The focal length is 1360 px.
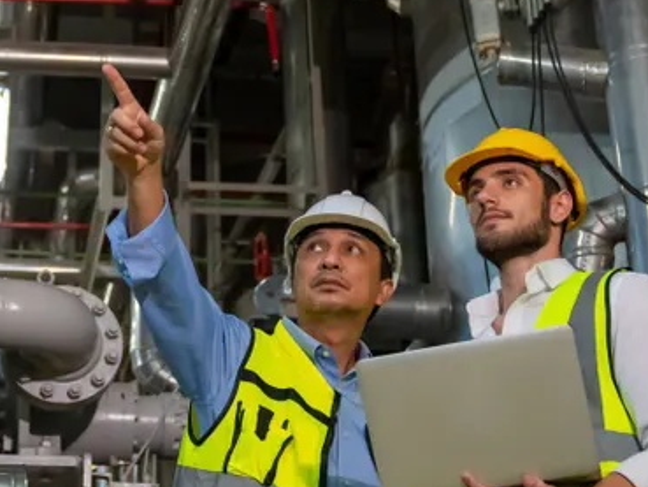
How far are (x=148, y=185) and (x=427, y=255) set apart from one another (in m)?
3.85

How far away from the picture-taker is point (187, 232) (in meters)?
6.15

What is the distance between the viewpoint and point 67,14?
7.70m

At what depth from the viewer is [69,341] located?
11.6 ft

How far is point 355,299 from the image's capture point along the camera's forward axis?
2412mm

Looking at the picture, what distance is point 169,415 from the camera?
3.84 metres

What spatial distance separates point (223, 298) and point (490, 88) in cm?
352

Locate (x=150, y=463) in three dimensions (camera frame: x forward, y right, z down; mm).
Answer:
(3883, -504, 634)

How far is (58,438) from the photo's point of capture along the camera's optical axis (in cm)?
373

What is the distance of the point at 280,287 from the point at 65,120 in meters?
4.30

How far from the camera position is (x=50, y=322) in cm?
350

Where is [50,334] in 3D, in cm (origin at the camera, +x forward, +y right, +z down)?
(351, -72, 24)

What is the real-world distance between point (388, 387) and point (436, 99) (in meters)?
3.53

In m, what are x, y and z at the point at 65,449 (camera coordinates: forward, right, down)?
(3.78, -0.73, 0.58)

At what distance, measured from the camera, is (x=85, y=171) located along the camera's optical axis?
7.84 metres

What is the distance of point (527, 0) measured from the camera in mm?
4509
